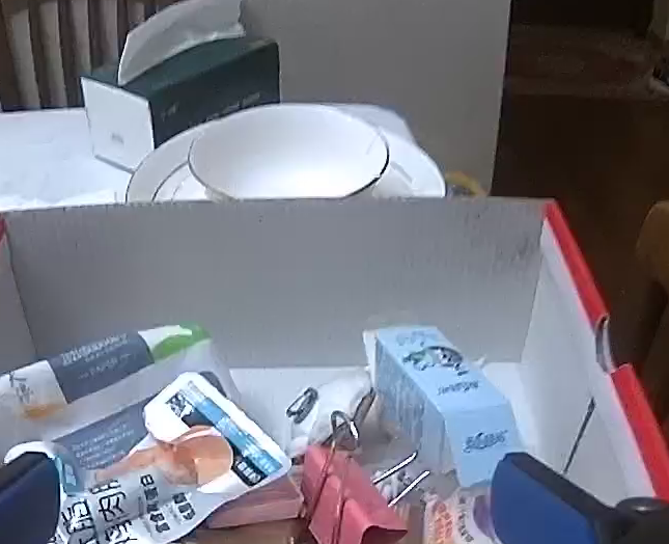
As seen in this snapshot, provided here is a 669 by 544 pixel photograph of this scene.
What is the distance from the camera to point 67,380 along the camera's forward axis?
32.2 cm

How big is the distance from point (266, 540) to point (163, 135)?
0.353m

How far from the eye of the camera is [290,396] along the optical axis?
0.407 m

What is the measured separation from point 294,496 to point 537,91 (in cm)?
243.6

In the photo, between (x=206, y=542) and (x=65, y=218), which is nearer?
(x=206, y=542)

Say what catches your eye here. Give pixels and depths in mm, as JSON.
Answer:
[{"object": "pale blue carton", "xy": [437, 395], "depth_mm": 293}, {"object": "green tissue box", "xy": [180, 87], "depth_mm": 560}, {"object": "pink binder clip", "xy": [346, 504], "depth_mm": 293}, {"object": "white snack pouch", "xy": [140, 487], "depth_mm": 293}, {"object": "red-and-white cardboard box", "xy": [276, 248], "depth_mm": 377}]

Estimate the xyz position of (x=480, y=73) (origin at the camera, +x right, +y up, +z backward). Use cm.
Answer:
(27.3, 36.6, -138.3)

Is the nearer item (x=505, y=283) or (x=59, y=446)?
(x=59, y=446)

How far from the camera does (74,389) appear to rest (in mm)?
323

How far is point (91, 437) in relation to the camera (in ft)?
1.054

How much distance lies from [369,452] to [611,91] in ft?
8.209

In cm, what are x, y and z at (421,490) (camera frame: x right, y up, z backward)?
(3.7, -9.0, -31.1)

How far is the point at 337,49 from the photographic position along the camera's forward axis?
133.4cm

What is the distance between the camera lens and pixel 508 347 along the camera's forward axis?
419 mm

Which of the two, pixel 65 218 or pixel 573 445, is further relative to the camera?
pixel 65 218

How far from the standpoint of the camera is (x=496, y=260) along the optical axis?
38.4cm

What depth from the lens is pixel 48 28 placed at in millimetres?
1245

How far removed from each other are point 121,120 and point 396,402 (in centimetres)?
35.3
